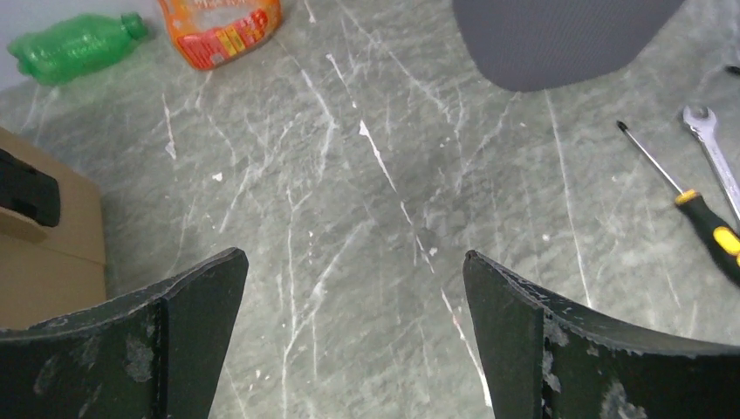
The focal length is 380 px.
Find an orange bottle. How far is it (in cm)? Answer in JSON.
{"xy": [216, 28], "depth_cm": 45.2}
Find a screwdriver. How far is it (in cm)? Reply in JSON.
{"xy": [716, 231], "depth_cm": 33.7}
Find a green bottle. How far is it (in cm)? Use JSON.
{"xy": [63, 52], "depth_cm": 48.2}
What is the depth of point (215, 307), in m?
0.119
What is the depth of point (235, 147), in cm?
45.0
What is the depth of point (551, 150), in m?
0.405
